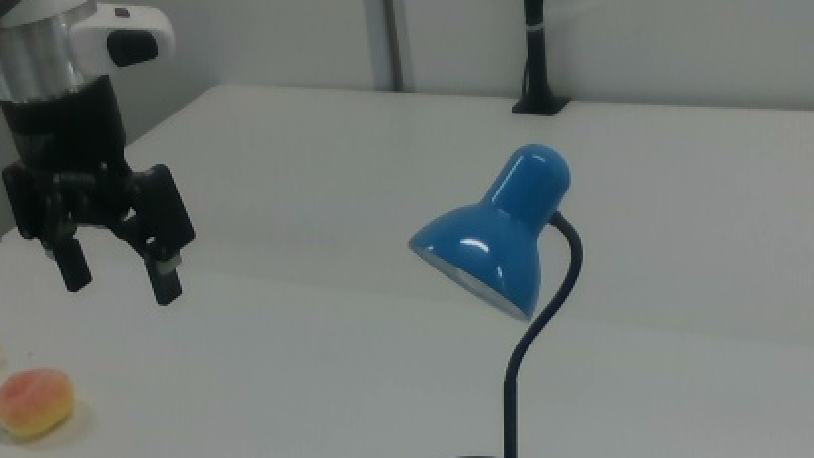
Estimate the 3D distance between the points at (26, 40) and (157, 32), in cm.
8.4
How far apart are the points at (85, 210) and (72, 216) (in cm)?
3.0
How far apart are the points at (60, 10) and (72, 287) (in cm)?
22.7
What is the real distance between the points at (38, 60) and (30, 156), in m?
0.074
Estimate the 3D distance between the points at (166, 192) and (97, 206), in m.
0.051
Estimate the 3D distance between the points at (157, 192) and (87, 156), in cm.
5.2
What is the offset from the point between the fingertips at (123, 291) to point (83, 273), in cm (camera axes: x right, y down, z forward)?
-3.5, -1.5, 2.1
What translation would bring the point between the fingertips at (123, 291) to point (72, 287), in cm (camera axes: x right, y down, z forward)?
-4.2, -0.4, 1.3
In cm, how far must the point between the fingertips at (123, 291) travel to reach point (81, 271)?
4.4
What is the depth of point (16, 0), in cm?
73.6
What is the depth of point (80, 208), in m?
0.861
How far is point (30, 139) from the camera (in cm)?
80.8
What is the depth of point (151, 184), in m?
0.819
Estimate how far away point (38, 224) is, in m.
0.910
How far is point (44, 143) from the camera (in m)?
0.806
